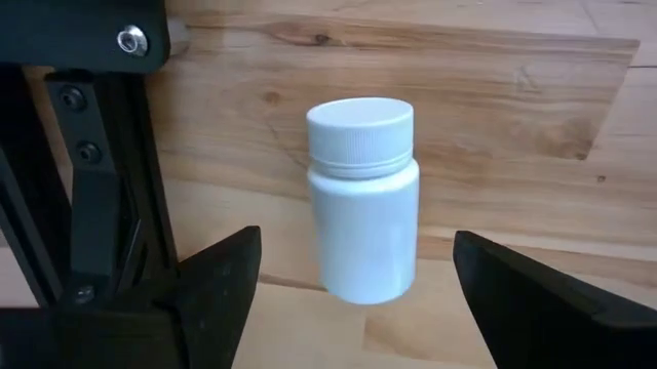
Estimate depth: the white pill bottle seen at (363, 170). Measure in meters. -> 0.107 m
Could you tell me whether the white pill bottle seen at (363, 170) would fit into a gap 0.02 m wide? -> Nope
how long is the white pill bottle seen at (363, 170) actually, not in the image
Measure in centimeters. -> 7.6 cm
